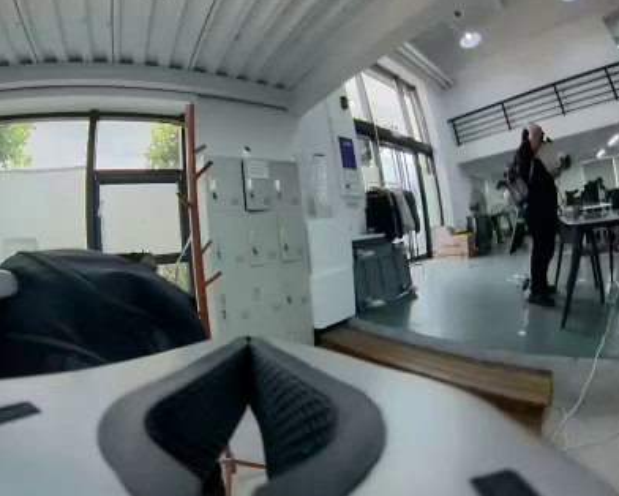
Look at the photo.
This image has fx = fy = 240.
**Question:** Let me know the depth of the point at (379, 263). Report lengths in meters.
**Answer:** Roughly 2.898 m from the viewpoint.

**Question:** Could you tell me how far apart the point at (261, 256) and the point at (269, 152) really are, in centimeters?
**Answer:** They're about 126.1 cm apart.

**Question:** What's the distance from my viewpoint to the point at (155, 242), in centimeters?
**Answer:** Estimated at 196.0 cm.

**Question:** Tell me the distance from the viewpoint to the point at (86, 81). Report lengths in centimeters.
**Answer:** About 115.1 cm.

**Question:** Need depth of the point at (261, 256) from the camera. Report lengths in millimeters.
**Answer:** About 1894 mm.

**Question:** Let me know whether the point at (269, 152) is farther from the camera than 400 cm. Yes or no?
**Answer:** no

